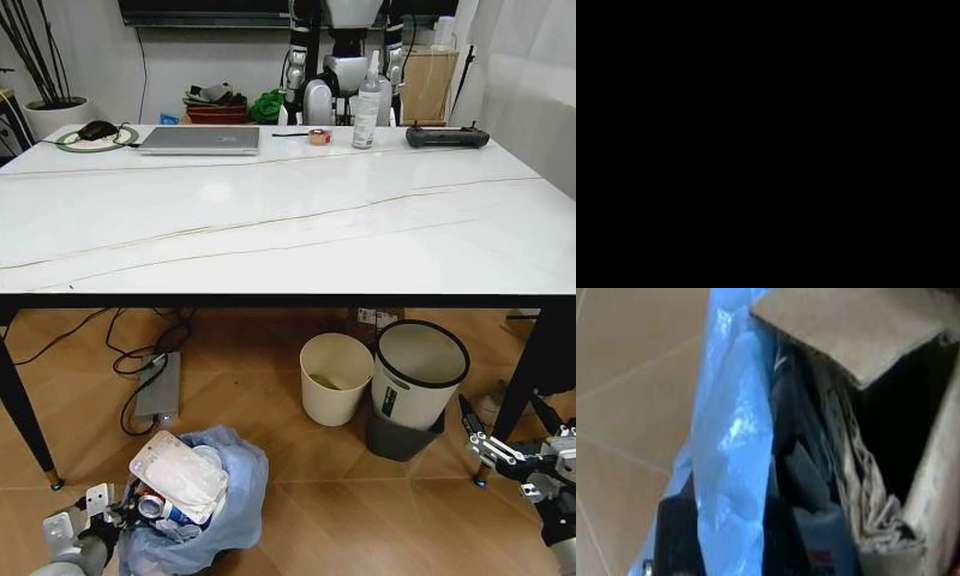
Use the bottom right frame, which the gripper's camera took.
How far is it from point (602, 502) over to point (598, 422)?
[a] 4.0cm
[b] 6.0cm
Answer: b
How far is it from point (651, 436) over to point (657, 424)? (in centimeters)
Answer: 1.3cm
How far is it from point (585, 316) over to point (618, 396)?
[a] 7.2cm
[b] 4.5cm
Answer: a
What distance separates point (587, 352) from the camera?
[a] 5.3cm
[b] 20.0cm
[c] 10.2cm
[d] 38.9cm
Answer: d
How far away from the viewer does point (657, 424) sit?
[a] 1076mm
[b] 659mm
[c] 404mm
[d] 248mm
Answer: c
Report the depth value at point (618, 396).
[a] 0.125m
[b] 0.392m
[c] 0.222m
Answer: b
